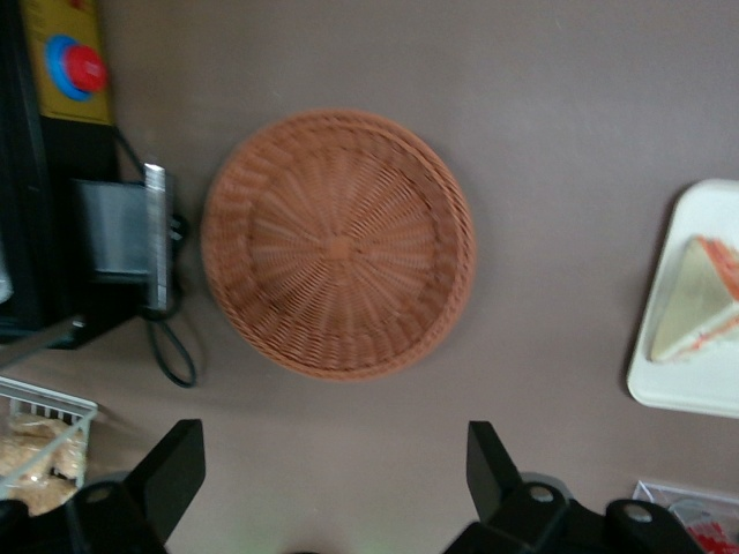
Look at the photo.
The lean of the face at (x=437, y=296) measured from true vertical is 34 degrees.
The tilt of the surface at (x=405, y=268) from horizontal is 3 degrees.
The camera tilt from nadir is 16 degrees.
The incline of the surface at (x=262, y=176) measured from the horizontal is 53 degrees.
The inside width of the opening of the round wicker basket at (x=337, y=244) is 0.273m.
